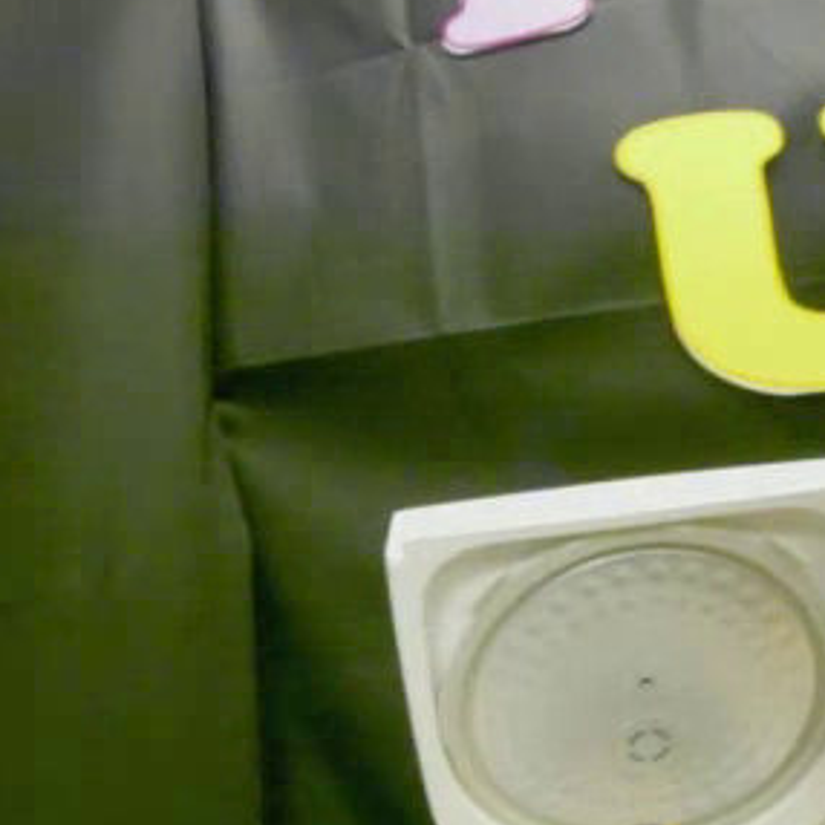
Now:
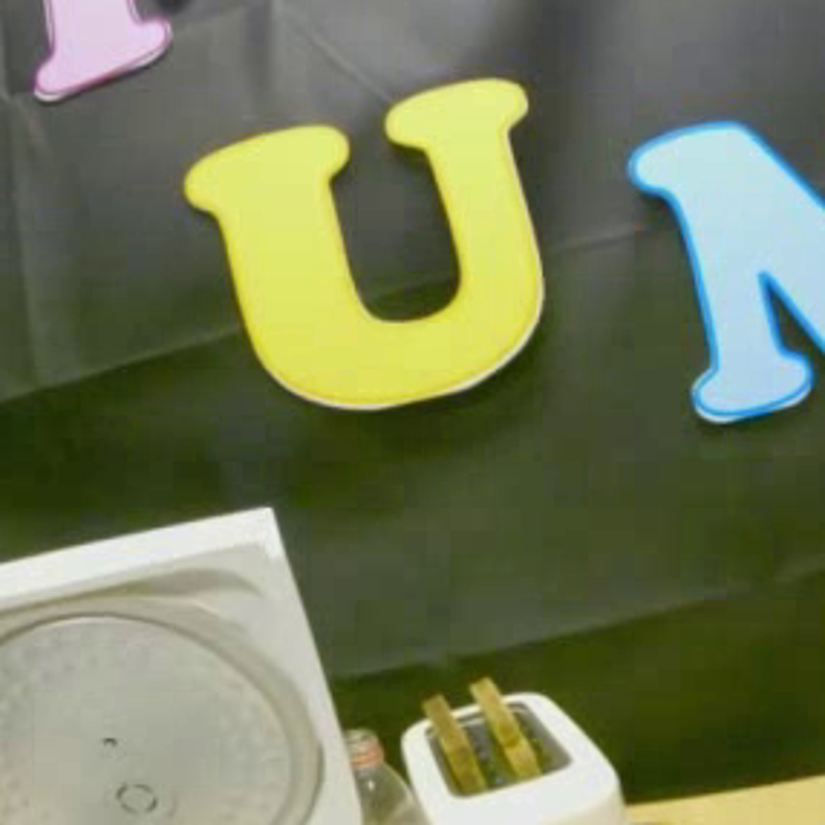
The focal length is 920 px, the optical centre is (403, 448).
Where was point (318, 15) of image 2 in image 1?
[745, 6]
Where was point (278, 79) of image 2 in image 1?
[706, 62]
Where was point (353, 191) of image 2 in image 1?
[784, 180]
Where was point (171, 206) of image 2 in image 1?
[594, 172]
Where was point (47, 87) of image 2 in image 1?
[456, 41]
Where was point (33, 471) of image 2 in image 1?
[419, 420]
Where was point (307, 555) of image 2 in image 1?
hidden
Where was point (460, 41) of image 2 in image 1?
out of view
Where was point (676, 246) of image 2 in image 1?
out of view
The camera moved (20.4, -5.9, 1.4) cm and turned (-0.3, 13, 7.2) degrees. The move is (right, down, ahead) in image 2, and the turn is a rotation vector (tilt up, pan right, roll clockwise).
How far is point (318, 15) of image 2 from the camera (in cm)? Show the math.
Match in image 1: (745, 6)
Lens distortion: too large to triangulate
Depth by eye ≈ 91.9 cm
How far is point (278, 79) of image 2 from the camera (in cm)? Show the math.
Match in image 1: (706, 62)
Lens distortion: too large to triangulate
Depth by eye ≈ 92.9 cm
